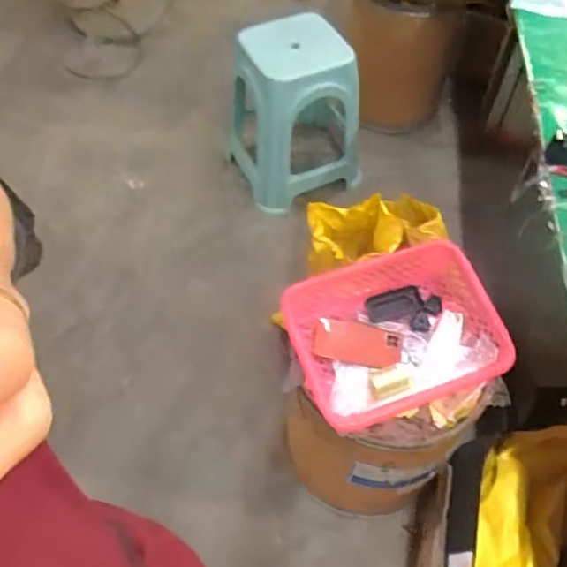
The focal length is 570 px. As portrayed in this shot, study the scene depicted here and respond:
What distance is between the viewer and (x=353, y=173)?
166.4cm

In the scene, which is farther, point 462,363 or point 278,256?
point 278,256

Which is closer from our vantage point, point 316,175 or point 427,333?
point 427,333

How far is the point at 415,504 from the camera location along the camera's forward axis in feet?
3.86

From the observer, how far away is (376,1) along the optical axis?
164.9cm

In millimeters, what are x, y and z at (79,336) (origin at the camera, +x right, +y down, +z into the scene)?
(-553, 145, 1533)

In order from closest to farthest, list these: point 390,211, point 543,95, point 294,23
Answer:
point 543,95 → point 390,211 → point 294,23

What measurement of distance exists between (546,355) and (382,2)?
1086mm

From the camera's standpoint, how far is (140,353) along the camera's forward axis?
1.55 metres

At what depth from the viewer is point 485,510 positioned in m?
1.01

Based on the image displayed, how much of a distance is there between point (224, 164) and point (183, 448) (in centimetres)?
85.6

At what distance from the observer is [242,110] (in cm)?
168.5

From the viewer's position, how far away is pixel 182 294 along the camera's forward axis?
1657mm

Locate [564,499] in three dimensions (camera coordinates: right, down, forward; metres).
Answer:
(0.467, 0.358, 0.939)

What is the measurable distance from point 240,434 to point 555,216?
89.8 centimetres

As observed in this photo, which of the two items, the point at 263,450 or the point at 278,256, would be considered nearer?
the point at 263,450

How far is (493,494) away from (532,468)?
0.271ft

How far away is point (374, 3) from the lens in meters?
1.66

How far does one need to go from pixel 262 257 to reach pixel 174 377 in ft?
1.41

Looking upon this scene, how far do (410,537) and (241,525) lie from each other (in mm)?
375

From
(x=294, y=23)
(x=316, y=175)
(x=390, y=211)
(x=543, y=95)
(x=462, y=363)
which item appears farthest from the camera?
(x=316, y=175)

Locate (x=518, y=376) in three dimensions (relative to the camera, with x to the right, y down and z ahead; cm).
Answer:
(62.6, 24.8, 150.6)

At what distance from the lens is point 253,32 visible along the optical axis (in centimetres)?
152.3
